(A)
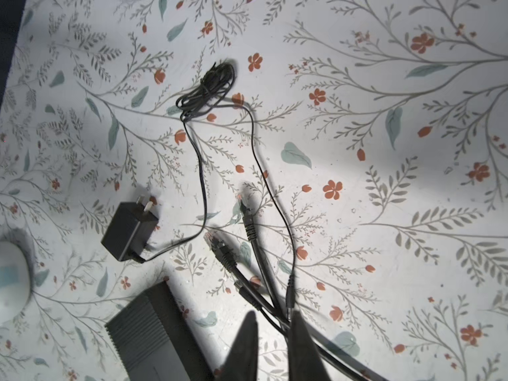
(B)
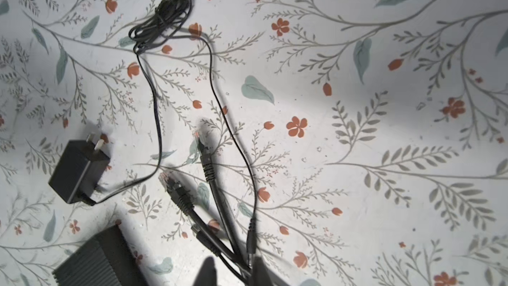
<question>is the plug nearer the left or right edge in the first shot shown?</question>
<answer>left</answer>
